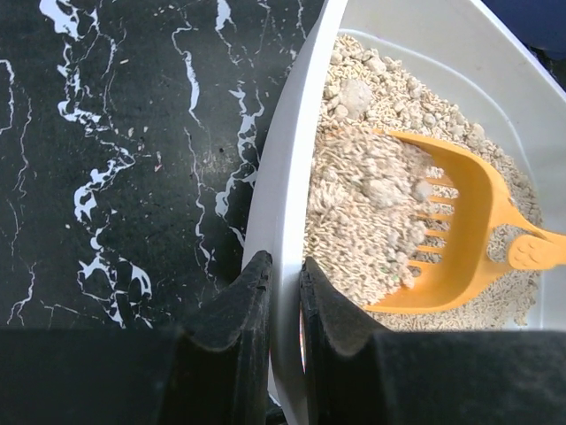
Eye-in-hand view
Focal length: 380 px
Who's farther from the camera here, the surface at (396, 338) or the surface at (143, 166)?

Looking at the surface at (396, 338) and the surface at (143, 166), the one further back is the surface at (143, 166).

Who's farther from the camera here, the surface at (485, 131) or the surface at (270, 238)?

Looking at the surface at (485, 131) and the surface at (270, 238), the one further back is the surface at (485, 131).

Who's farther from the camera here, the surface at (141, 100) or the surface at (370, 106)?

Looking at the surface at (141, 100) and the surface at (370, 106), the one further back is the surface at (141, 100).

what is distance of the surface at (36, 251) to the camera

The distance between the lens and the surface at (36, 251) is 11.5 inches.

